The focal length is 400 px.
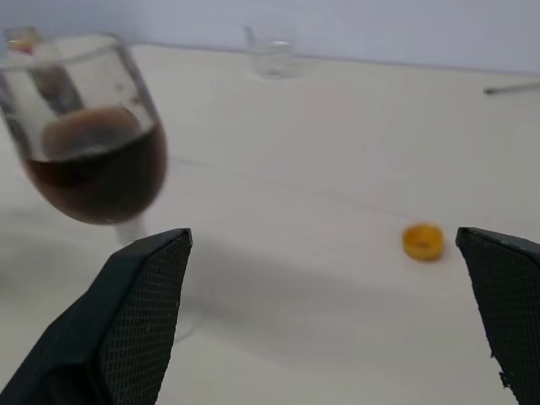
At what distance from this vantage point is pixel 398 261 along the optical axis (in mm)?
296

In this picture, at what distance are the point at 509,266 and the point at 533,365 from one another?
0.74 inches

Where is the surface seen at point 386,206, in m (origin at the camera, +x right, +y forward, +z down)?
(0.103, 0.349, 0.004)

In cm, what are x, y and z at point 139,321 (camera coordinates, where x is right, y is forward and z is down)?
(-2.3, 7.0, 2.1)

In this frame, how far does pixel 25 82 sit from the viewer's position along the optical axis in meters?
0.166

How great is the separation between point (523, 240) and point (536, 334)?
0.020 metres

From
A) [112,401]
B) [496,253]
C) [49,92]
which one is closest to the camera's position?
[112,401]

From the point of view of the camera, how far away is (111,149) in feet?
0.600

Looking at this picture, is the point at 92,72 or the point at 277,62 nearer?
the point at 92,72

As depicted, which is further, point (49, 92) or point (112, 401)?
point (49, 92)

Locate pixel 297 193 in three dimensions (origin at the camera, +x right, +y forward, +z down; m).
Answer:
(0.026, 0.379, -0.009)

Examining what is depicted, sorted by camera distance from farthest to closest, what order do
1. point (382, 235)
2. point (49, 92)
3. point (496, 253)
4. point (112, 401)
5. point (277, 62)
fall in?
point (277, 62) → point (382, 235) → point (49, 92) → point (496, 253) → point (112, 401)

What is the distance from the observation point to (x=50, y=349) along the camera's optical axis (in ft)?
0.192

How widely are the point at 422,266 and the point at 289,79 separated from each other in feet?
1.340

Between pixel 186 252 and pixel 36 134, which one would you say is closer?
pixel 186 252

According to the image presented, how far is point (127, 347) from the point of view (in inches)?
2.59

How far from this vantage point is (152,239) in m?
0.091

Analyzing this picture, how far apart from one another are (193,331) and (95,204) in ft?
0.382

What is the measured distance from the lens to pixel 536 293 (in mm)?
71

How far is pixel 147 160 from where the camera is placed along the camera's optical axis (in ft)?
0.652

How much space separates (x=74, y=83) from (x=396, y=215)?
0.262 metres

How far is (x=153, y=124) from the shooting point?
7.92 inches
